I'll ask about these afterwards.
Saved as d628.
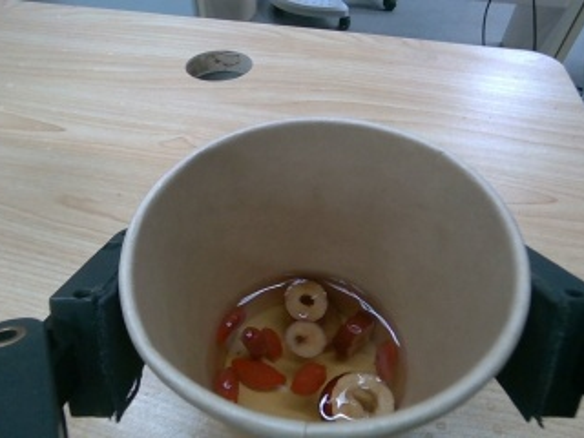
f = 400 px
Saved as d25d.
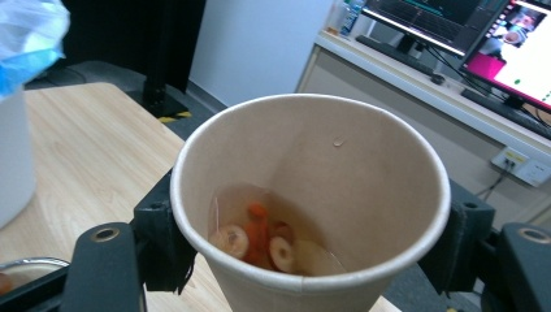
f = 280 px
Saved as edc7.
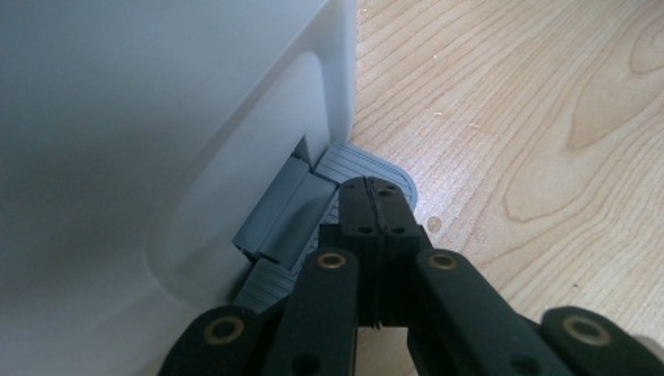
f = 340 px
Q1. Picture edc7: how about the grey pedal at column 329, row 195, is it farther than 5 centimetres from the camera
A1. yep

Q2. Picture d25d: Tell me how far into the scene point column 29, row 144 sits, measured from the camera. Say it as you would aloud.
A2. thirty-two centimetres

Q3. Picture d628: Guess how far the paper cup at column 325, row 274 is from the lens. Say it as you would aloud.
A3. fourteen centimetres

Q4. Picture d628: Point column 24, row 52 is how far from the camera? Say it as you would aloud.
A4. thirty centimetres

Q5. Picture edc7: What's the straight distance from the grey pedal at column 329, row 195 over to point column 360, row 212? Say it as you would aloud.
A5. three centimetres

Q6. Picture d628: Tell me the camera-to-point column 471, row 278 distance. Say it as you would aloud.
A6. eight centimetres

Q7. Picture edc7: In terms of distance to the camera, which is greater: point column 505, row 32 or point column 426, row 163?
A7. point column 505, row 32

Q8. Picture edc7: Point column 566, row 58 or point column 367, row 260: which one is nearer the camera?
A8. point column 367, row 260

